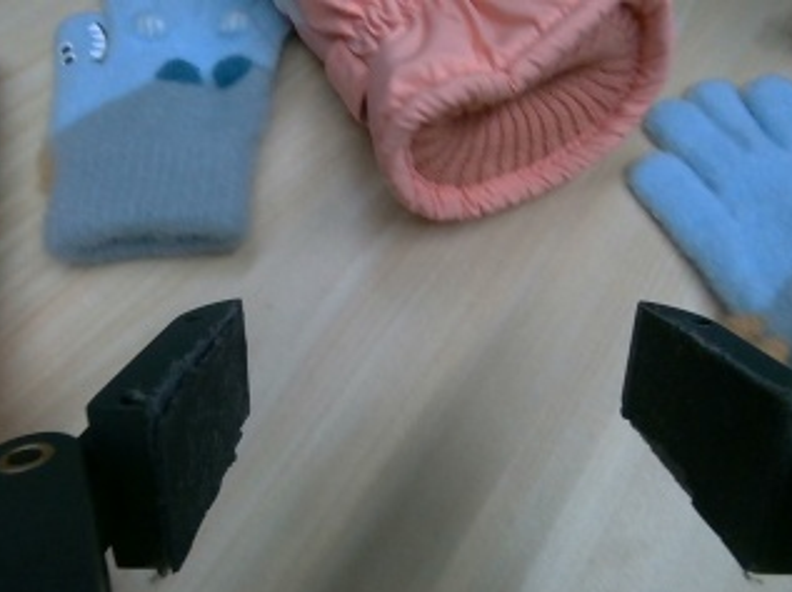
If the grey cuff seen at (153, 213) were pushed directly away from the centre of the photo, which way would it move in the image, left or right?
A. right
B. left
B.
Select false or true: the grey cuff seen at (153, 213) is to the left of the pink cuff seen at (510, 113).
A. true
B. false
A.
